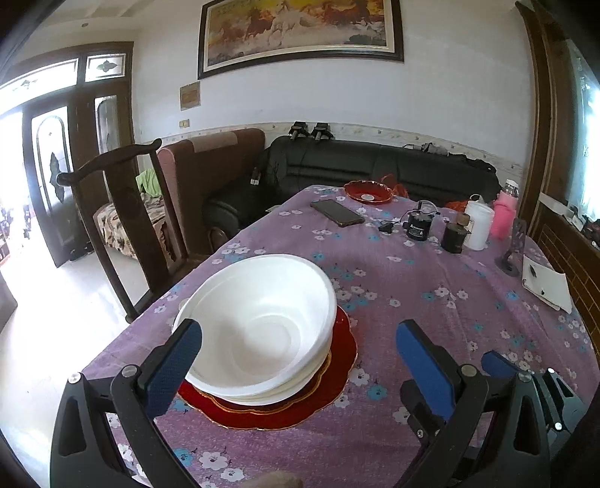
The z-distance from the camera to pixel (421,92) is 1.235 m.
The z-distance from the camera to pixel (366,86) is 1.366 m.
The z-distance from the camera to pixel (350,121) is 1.566 m.
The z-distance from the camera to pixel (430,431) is 0.073 m.
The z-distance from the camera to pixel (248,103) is 1.739 m.
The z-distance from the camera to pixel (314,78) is 1.459 m.
